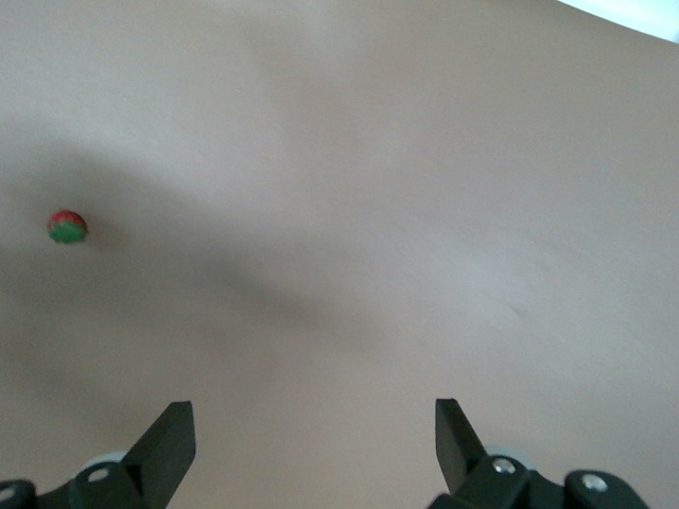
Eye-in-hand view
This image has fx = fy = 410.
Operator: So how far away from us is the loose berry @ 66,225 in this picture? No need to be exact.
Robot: Around 0.41 metres
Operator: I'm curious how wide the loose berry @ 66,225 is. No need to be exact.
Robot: Around 0.04 metres
